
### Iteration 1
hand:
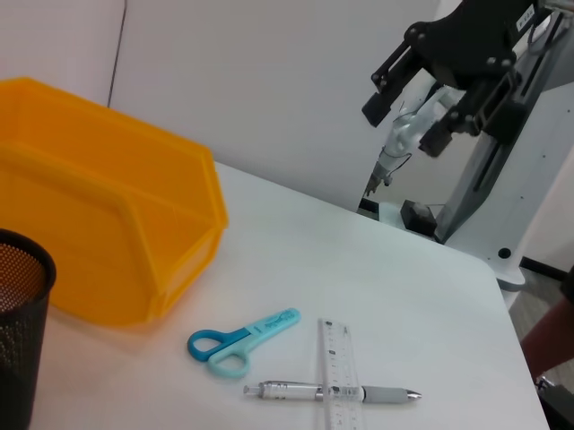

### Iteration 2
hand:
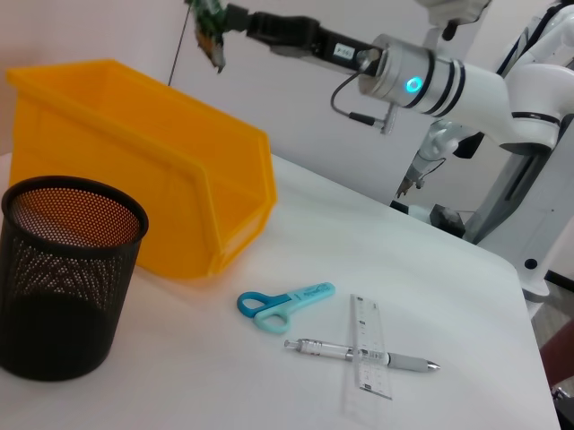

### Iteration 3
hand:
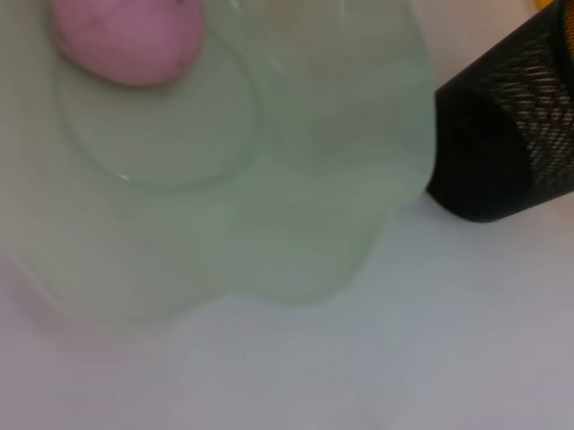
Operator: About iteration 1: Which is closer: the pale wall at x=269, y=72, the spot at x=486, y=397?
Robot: The spot at x=486, y=397 is the nearer one.
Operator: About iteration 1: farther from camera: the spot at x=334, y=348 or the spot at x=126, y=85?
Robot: The spot at x=126, y=85 lies farther out.
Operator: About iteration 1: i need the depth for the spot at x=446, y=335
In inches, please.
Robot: It's roughly 22.0 inches from the lens.
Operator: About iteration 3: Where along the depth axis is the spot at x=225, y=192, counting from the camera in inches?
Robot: 9.7 inches or so.
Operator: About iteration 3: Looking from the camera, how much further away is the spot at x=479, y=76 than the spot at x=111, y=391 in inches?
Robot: By about 1.7 inches.
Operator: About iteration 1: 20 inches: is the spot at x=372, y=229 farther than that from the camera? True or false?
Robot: true
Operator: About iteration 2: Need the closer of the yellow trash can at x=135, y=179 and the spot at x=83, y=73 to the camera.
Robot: Pretty sure it's the yellow trash can at x=135, y=179.
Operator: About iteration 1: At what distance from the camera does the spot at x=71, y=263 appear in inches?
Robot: Looks like 15.4 inches.
